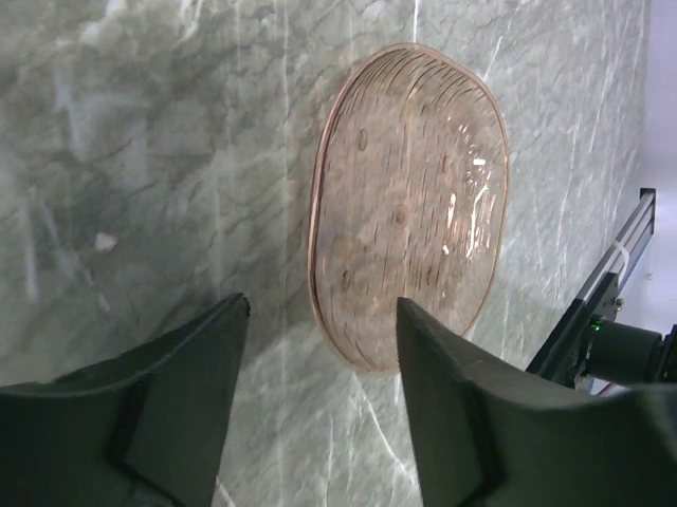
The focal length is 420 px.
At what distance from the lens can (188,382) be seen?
0.301 feet

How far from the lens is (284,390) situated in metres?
0.17

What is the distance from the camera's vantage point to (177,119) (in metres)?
0.13

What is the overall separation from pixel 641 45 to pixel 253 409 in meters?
0.54

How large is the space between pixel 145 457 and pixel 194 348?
0.089 feet

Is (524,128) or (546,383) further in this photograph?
(524,128)

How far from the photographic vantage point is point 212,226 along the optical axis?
0.465 ft

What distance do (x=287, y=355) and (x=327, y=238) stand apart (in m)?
0.05

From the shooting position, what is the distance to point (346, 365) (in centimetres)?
19.8

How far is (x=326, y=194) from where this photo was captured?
0.572 ft

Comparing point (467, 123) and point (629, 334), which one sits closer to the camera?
point (467, 123)

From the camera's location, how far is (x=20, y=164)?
4.09 inches

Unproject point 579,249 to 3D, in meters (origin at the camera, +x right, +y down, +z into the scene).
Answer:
(0.239, -0.006, 0.406)

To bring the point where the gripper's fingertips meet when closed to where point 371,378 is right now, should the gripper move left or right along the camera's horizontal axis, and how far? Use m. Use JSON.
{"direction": "right", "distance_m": 0.024}

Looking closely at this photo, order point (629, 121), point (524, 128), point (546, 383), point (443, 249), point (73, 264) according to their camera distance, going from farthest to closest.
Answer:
point (629, 121) > point (524, 128) > point (443, 249) > point (73, 264) > point (546, 383)

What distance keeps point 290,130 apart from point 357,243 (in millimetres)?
61

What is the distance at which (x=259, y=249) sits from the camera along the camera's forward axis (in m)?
0.16

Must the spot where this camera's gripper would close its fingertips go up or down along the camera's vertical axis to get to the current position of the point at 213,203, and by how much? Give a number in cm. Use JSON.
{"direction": "up", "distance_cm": 3.6}

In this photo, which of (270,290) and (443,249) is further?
(443,249)

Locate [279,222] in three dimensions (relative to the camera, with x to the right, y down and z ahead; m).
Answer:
(-0.022, -0.013, 0.160)

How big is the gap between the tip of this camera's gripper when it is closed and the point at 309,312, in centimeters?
3.1

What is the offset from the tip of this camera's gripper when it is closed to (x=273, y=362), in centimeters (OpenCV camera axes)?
(-2.0, 2.6, 2.0)

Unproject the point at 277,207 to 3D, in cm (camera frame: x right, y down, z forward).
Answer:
(-2.3, -1.9, 15.9)

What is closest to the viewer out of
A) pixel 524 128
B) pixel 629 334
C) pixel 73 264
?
pixel 73 264

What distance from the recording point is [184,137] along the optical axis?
5.15 inches

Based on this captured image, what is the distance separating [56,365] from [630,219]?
25.10 inches

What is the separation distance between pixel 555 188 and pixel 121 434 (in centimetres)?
36.1
